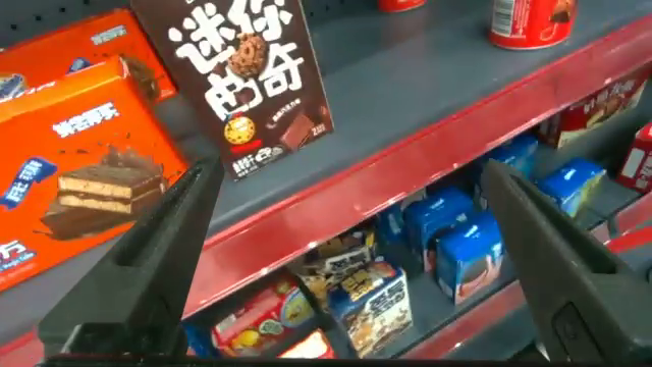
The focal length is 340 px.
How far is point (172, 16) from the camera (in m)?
0.181
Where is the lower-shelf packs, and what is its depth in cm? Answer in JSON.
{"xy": [449, 240], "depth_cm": 51.0}
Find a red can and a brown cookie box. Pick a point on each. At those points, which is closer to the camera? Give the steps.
Red can: at (529, 20), depth ≈ 29.1 cm
Brown cookie box: at (250, 83), depth ≈ 22.0 cm
Depths: 22.0 < 29.1
Closer to the camera: brown cookie box
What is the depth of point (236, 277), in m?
0.229
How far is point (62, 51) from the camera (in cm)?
33.3
